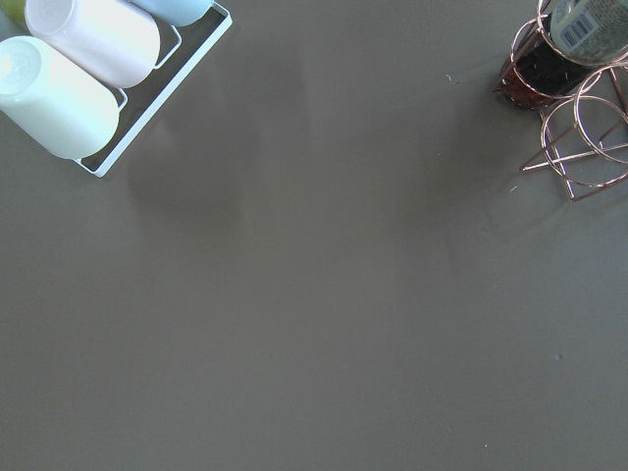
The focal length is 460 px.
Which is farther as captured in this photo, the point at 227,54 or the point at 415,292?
the point at 227,54

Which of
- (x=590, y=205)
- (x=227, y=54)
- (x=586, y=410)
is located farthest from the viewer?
(x=227, y=54)

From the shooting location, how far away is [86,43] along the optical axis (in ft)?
1.231

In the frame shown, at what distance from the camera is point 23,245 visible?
1.546 ft

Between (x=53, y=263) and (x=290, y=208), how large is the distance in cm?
25.0

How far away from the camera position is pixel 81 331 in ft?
1.488

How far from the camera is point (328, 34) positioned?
0.499m

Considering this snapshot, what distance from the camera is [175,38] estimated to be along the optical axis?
503 mm

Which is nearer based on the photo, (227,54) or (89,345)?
(89,345)

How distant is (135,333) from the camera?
0.451m

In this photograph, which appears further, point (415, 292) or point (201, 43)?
point (201, 43)

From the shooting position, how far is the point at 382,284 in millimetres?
451

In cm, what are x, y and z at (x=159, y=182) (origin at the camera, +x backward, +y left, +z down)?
(-47.7, 16.2, -5.9)

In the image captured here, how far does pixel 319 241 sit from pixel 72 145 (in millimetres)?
240

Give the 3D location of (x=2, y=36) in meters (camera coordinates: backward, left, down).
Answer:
(-0.512, 0.353, -0.228)

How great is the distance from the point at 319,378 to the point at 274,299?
3.42 inches

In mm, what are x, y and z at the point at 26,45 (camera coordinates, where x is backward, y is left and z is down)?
(-345, 220, -147)

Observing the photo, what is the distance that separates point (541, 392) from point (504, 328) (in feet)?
0.219

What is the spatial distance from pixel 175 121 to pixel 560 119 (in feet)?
1.329

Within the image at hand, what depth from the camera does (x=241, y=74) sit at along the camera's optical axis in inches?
19.48

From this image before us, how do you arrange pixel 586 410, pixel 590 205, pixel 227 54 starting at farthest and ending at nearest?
1. pixel 227 54
2. pixel 590 205
3. pixel 586 410

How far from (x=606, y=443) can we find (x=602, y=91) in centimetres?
34.9

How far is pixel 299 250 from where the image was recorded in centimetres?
45.9
